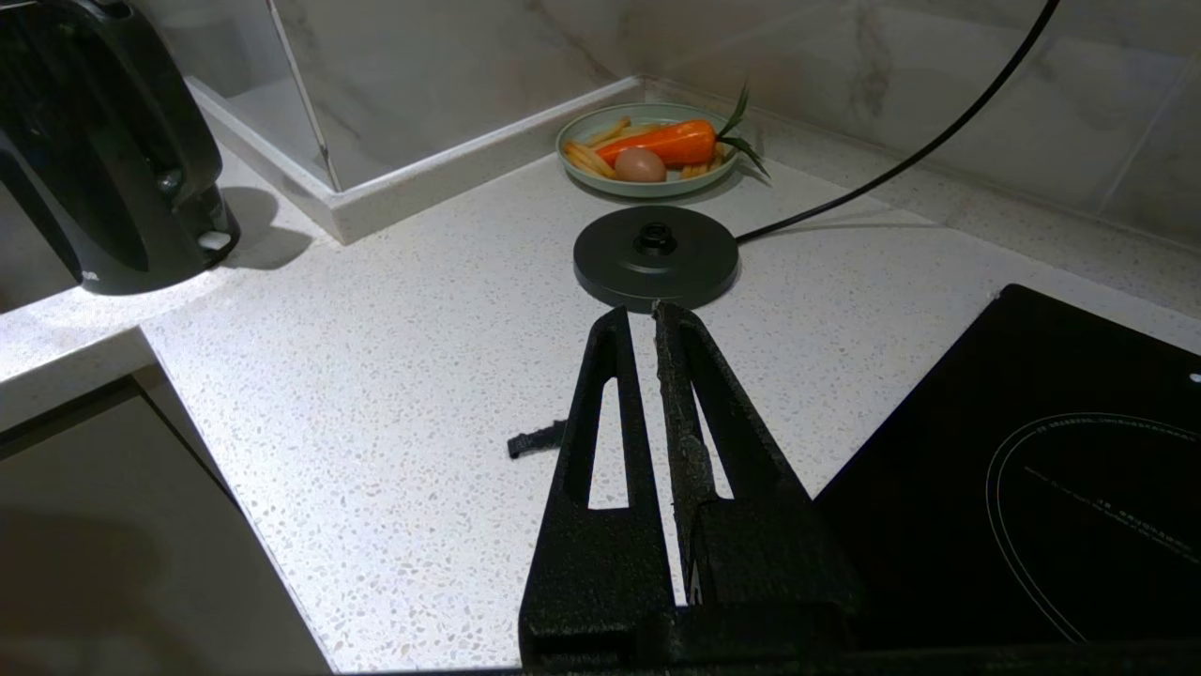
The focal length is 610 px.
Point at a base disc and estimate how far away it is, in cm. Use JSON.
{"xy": [656, 255], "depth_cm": 50.7}
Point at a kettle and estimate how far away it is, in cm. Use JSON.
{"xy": [104, 151], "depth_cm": 46.6}
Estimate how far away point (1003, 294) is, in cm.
47.6
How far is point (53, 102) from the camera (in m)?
0.43
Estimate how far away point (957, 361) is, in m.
0.43
